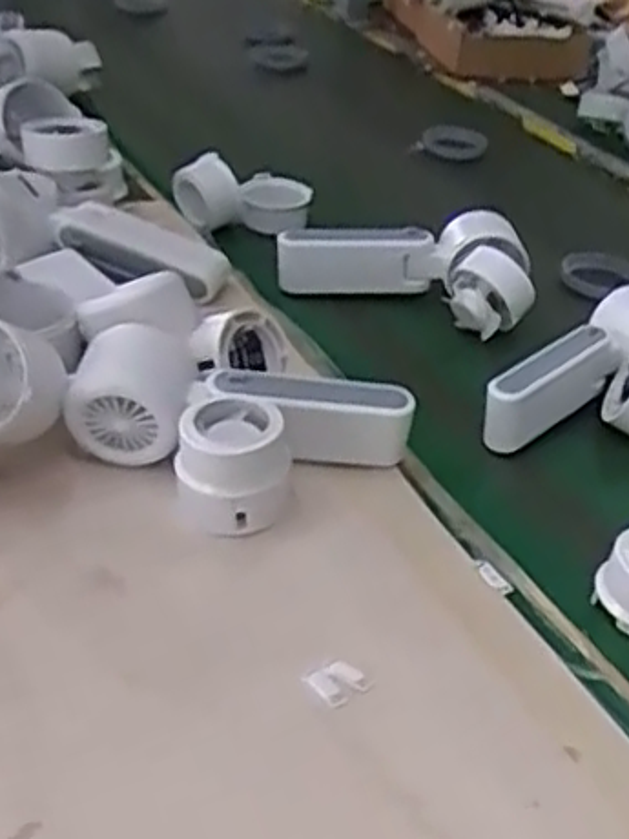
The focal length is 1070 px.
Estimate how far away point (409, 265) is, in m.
0.713
